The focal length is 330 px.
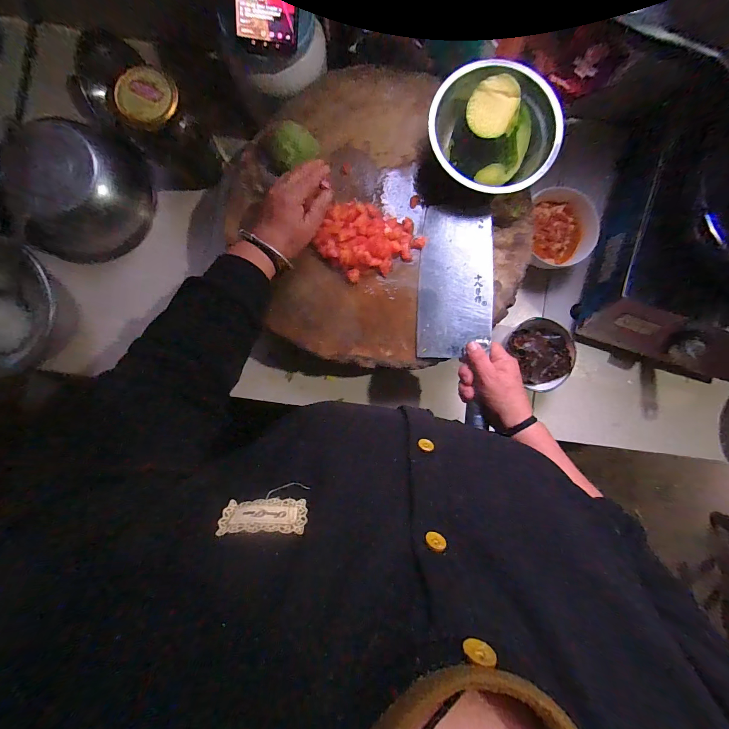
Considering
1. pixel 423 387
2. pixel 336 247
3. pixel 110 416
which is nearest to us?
pixel 110 416

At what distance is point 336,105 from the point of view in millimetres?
450

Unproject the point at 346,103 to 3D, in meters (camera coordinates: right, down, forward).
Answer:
(-0.025, -0.359, 0.453)

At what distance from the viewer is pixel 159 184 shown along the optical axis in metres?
0.56

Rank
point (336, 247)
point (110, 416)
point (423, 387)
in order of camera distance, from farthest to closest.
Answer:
point (423, 387), point (336, 247), point (110, 416)

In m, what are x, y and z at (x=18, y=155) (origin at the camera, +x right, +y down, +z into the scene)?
(-0.465, -0.281, 0.443)

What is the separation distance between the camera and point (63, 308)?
21.06 inches

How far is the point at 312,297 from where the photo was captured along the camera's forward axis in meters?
0.45

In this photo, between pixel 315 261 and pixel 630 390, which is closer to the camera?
pixel 315 261

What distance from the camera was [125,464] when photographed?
32.0cm

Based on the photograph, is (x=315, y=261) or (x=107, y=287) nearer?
(x=315, y=261)

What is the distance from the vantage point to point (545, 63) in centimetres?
44.6

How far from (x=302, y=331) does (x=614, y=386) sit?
554mm

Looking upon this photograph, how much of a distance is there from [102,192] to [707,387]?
3.432 ft

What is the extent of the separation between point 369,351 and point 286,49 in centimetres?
38.5

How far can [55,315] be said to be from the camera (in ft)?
1.73

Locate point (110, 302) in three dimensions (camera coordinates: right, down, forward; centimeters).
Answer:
(-44.3, -10.9, 57.6)

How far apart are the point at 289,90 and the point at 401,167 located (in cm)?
17.1

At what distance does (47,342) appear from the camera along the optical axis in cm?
53.7

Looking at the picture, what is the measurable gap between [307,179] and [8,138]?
1.315 ft

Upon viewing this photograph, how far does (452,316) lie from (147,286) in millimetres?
547

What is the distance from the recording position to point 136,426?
1.082ft

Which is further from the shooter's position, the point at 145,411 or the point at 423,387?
the point at 423,387
